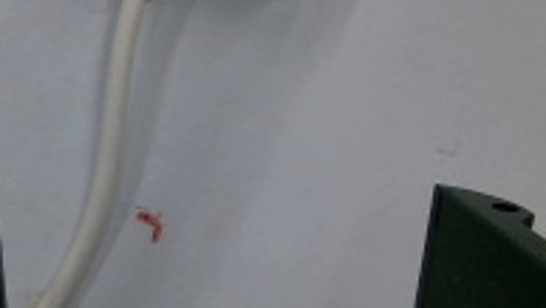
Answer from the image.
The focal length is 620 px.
The estimated depth of the spot at pixel [524, 196] from the camera is 22.8 cm.
Relative to the camera, the spot at pixel [205, 283] sits at a depth of 20.5 cm.
The distance from the camera to the spot at pixel [46, 24] is 19.5 cm.
